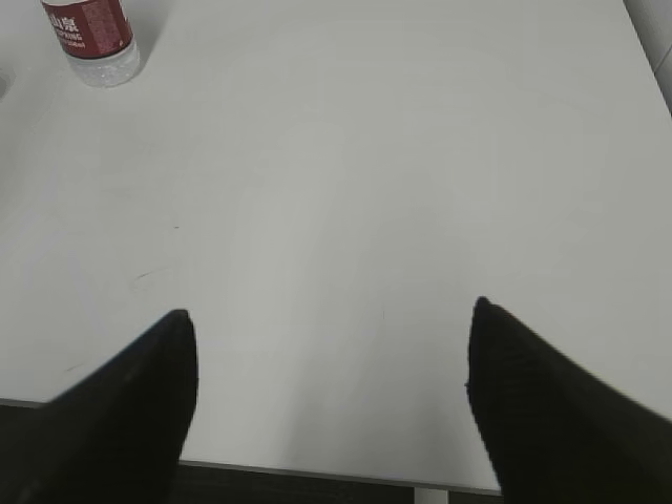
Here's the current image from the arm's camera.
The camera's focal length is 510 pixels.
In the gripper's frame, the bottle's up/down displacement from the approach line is 49 mm up.
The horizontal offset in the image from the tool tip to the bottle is 191 mm left.
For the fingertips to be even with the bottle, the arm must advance 363 mm.
